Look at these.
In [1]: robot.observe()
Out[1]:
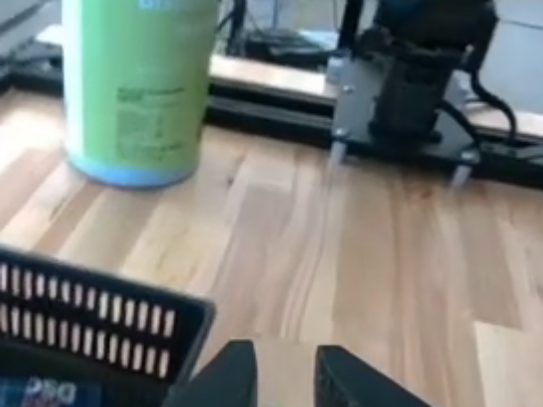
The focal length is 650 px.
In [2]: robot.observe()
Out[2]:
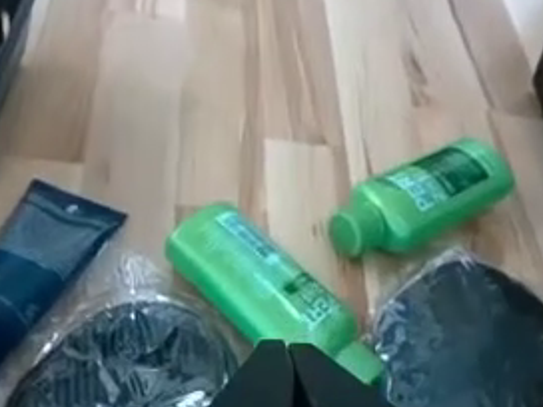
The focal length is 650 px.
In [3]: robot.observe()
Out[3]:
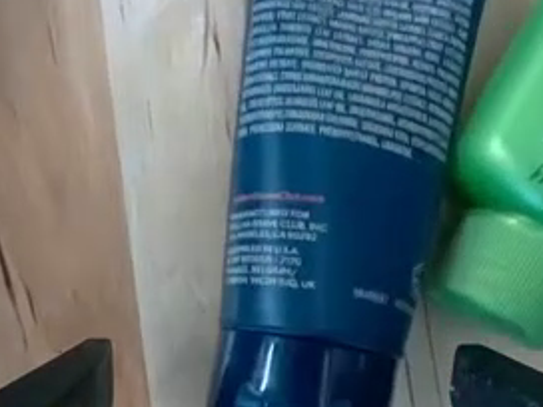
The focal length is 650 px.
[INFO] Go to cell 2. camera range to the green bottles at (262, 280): 253 mm.
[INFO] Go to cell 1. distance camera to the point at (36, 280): 317 mm.
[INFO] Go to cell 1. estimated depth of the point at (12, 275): 319 mm.
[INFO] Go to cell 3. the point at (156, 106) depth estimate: 117 mm.
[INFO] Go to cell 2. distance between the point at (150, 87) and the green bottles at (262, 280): 144 mm.
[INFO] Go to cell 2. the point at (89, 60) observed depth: 348 mm.
